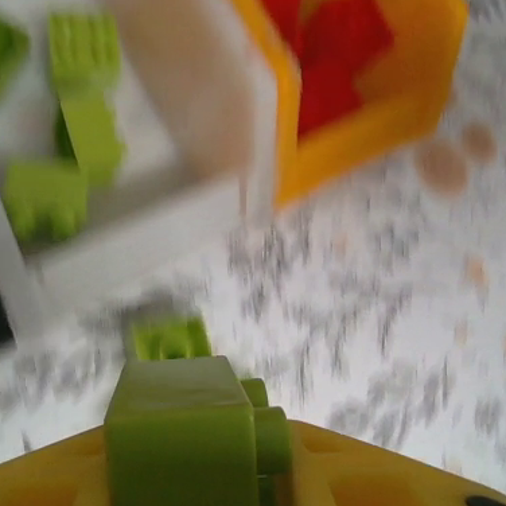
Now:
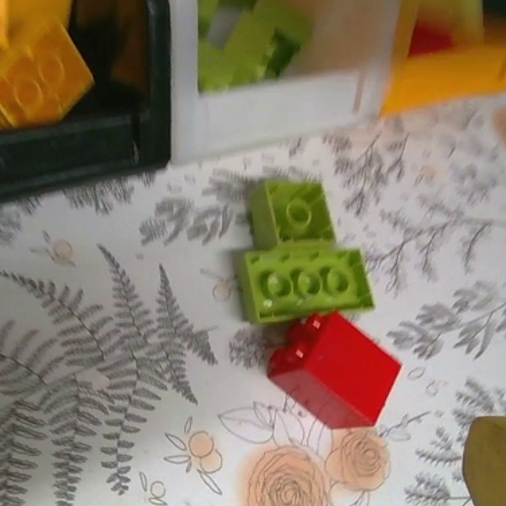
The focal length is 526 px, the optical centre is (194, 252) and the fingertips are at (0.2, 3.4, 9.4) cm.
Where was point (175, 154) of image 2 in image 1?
[17, 330]
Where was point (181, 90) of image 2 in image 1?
[3, 282]
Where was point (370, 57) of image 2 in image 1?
[249, 159]
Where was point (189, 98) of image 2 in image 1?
[17, 283]
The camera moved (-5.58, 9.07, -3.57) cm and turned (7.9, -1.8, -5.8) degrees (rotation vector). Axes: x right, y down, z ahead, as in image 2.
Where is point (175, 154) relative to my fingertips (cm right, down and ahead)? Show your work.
In image 1: (17, 330)
Lens distortion: small
Without the rotation = (17, 330) rotated by (-7.9, 1.8, 5.8) degrees = (20, 387)
Disparity in y = 387 − 154 = 233 px
Pixels from centre = 387 − 252 = 135 px
Depth = (focal length × move down − pixels from centre × move ahead) ÷ disparity = (526 × 9.07 − 135 × (-3.57)) ÷ 233 = (4770.82 − (-481.95)) ÷ 233 = 5252.77 ÷ 233 = 22.5 cm
Right of the camera = (x − centre x) × depth ÷ focal length = (175 − 194) × 22.5 ÷ 526 = -0.8 cm
Down from the camera = (y − centre y) × depth ÷ focal length = (154 − 252) × 22.5 ÷ 526 = -4.2 cm
Offset = (right, down, depth) − fingertips = (-0.8, -4.2, 22.5) − (0.2, 3.4, 9.4) = (-1.0, -7.6, 13.1) cm
Between the fingers? no
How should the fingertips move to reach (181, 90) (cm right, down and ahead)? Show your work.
In image 1: (3, 282)
Lens distortion: small
Without the rotation = (3, 282) rotated by (-7.9, 1.8, 5.8) degrees = (13, 336)
Disparity in y = 336 − 90 = 246 px
Pixels from centre = 336 − 252 = 84 px
Depth = (focal length × move down − pixels from centre × move ahead) ÷ disparity = (526 × 9.07 − 84 × (-3.57)) ÷ 246 = (4770.82 − (-299.88)) ÷ 246 = 5070.7 ÷ 246 = 20.6 cm
Right of the camera = (x − centre x) × depth ÷ focal length = (181 − 194) × 20.6 ÷ 526 = -0.5 cm
Down from the camera = (y − centre y) × depth ÷ focal length = (90 − 252) × 20.6 ÷ 526 = -6.3 cm
Offset = (right, down, depth) − fingertips = (-0.5, -6.3, 20.6) − (0.2, 3.4, 9.4) = (-0.7, -9.7, 11.2) cm
Between the fingers? no
